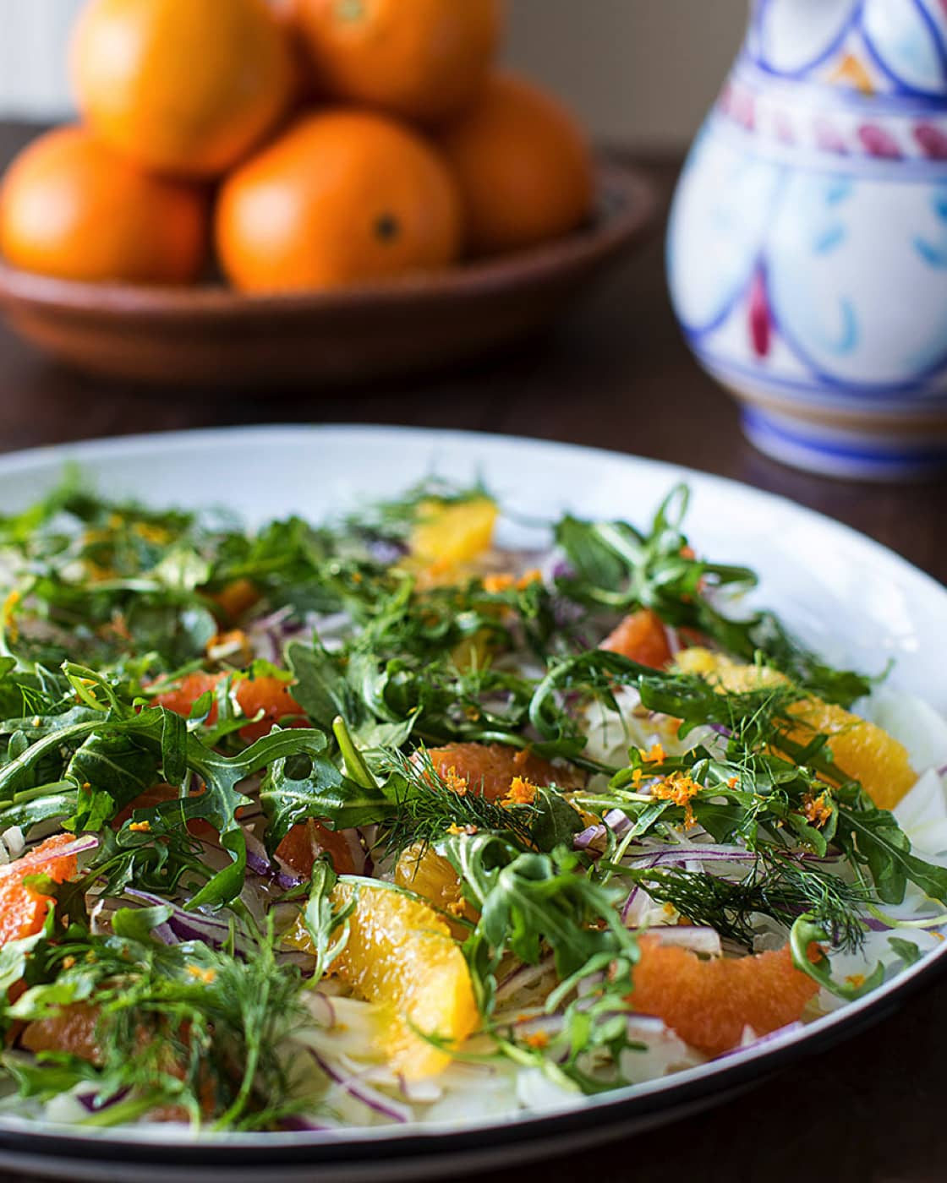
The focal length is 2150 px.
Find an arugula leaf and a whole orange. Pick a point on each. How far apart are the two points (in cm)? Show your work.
Arugula leaf: at (686, 594), depth ≈ 52.1 cm
Whole orange: at (337, 207), depth ≈ 68.5 cm
Offset across the image ≈ 15.5 cm
Depth offset = 68.5 − 52.1 = 16.4 cm
Total distance = √(offset across the image² + depth offset²) = √(15.5² + 16.4²) = 22.6 cm
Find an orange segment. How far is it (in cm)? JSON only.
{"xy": [824, 719], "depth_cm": 47.7}
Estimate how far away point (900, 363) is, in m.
0.627
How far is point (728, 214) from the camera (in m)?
0.646
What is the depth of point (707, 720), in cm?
46.5
